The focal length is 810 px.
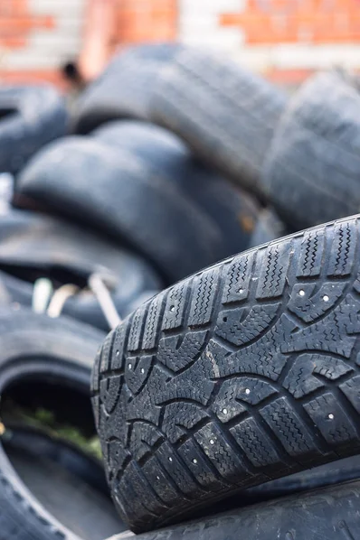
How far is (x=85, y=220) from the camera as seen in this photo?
99.8 inches

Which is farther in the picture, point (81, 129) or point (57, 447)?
point (81, 129)

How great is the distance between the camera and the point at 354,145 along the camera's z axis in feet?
6.37

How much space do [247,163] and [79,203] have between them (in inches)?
21.2

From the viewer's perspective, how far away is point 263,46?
5.12 metres

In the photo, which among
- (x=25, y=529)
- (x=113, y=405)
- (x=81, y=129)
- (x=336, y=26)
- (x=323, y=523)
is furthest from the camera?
(x=336, y=26)

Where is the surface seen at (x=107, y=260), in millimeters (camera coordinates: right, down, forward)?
(-222, -29, 2488)

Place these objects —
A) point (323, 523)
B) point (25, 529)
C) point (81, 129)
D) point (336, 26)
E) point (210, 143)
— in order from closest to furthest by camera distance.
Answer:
point (323, 523), point (25, 529), point (210, 143), point (81, 129), point (336, 26)

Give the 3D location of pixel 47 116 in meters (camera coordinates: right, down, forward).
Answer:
(-0.50, -0.59, 3.09)

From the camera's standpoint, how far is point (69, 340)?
184 cm

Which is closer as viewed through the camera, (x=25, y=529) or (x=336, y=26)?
(x=25, y=529)

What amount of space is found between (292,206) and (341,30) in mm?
3351

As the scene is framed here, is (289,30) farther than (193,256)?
Yes

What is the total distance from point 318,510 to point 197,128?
161 cm

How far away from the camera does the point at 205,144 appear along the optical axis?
2.38 m

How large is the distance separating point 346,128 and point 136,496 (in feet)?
3.90

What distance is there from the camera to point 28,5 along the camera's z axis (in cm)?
551

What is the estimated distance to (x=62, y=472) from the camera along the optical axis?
1770 mm

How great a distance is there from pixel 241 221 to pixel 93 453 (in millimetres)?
1091

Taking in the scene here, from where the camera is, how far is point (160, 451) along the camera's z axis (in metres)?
1.01

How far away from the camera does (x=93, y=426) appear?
6.54 feet

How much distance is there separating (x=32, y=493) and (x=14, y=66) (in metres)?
4.31

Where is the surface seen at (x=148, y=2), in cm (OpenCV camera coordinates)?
(-20, -176, 534)
